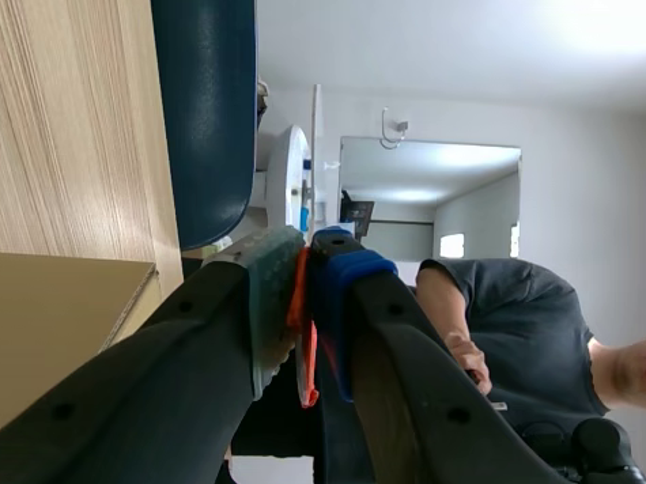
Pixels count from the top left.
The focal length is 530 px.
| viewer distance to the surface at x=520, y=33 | 75.9 in. |
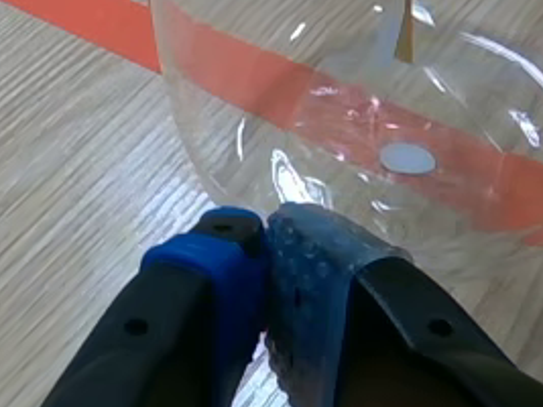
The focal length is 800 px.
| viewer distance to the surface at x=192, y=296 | 3.9 in. |
